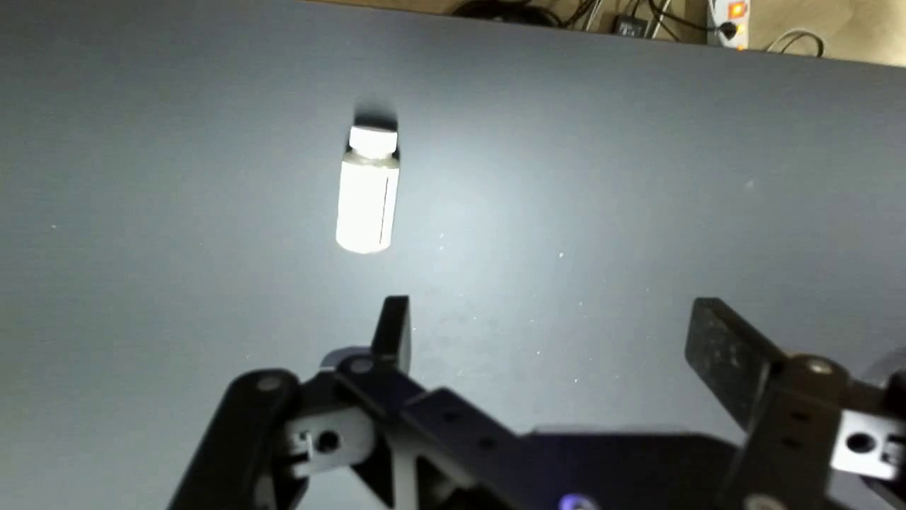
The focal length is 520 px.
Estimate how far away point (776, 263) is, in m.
0.54
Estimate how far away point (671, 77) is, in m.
0.47
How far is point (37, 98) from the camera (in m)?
0.46
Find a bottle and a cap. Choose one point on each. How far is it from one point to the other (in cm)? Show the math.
Bottle: pixel (369, 168), depth: about 45.0 cm
Cap: pixel (372, 140), depth: about 45.0 cm
Offset across the image: about 2.5 cm
Depth offset = 45.0 - 45.0 = 0.0 cm
Total distance = sqrt(offset across the image^2 + depth offset^2) = sqrt(2.5^2 + 0.0^2) = 2.5 cm
